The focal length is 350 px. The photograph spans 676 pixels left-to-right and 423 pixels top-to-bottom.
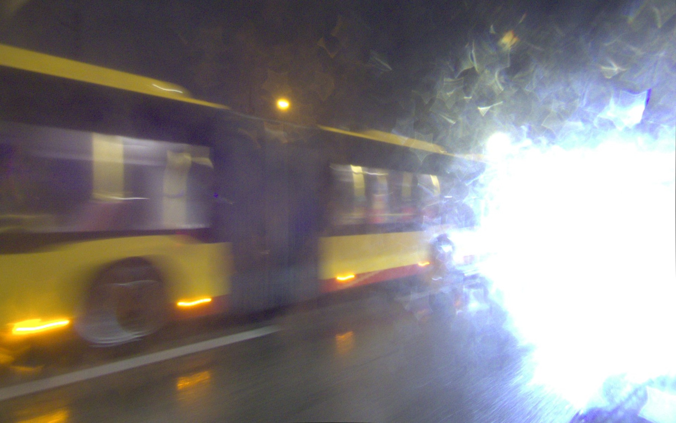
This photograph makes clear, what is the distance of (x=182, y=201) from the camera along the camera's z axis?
409cm

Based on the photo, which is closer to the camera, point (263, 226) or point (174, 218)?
point (174, 218)

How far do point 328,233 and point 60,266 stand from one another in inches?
131

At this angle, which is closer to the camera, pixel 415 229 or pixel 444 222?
pixel 415 229

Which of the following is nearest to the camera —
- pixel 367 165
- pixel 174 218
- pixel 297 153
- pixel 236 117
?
pixel 174 218

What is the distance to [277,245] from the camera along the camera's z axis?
4901 millimetres

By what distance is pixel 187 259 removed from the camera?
4047 mm

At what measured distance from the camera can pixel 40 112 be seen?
129 inches

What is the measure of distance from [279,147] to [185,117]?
4.41 ft

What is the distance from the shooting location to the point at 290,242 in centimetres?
505

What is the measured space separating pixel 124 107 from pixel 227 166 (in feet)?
4.11

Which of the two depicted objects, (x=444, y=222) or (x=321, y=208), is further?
(x=444, y=222)

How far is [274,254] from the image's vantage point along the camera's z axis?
4.85m

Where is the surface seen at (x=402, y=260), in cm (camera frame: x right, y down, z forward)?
(133, 98, 669)

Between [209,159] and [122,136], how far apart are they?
3.02ft

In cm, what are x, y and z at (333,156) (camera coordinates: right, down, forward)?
(-1, -77, 548)

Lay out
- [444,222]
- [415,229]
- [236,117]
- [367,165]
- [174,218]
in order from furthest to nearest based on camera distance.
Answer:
1. [444,222]
2. [415,229]
3. [367,165]
4. [236,117]
5. [174,218]

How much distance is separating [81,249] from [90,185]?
24.3 inches

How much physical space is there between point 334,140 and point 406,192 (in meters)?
2.02

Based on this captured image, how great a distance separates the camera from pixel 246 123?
471 centimetres

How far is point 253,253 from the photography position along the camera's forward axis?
4675mm

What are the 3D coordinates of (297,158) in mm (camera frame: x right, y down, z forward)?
(-529, -692, 5157)

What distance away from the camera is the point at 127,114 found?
3.70 m
